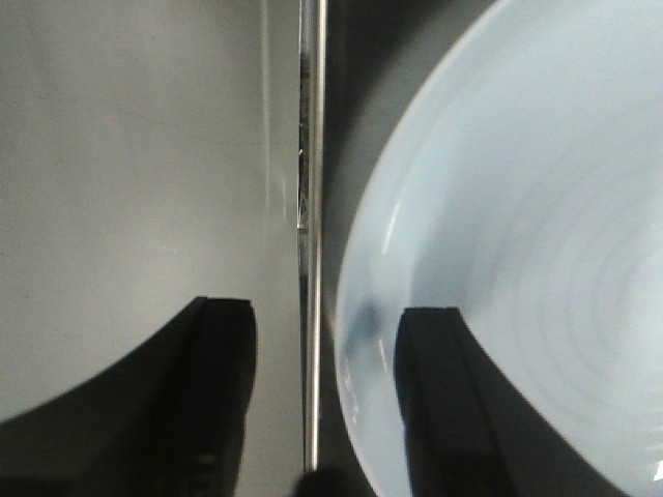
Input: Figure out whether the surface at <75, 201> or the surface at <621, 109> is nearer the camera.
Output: the surface at <621, 109>
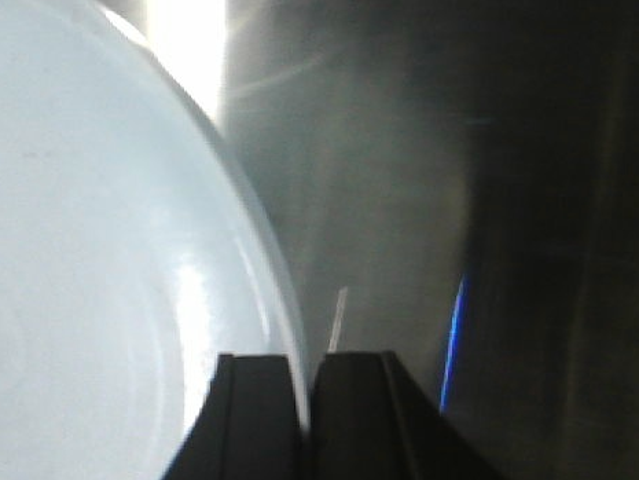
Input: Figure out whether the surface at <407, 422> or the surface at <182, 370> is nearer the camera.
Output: the surface at <407, 422>
